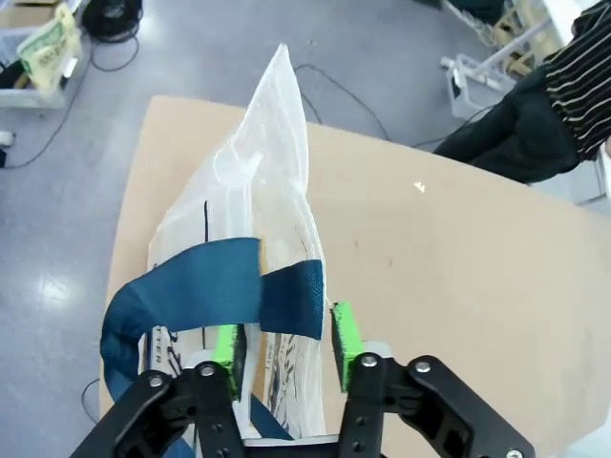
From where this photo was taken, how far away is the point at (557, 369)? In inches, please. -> Close to 21.5in.
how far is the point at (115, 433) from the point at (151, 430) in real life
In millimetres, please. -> My estimate is 16mm.
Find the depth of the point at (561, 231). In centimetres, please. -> Approximately 60.7cm.
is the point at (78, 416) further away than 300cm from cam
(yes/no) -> No
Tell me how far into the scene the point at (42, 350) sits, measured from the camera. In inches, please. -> About 42.1in from the camera.
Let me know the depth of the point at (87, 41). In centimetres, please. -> Approximately 132.1cm.
